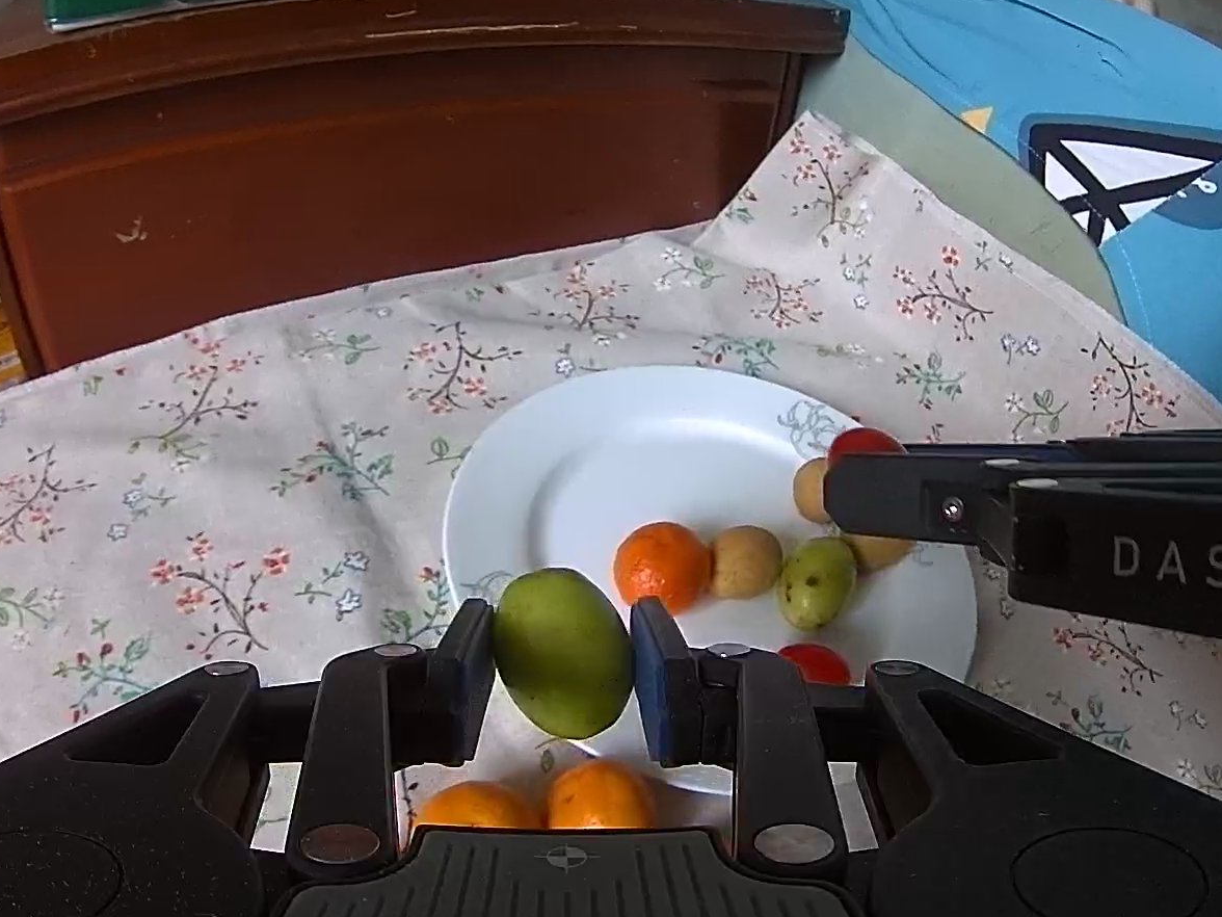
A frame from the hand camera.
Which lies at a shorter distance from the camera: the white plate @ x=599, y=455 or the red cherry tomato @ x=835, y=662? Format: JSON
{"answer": "red cherry tomato"}
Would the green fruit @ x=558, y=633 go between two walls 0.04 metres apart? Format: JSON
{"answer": true}
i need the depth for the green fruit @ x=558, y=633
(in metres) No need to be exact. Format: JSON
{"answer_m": 0.14}
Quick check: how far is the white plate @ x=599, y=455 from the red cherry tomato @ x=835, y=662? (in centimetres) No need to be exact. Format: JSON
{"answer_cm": 13}
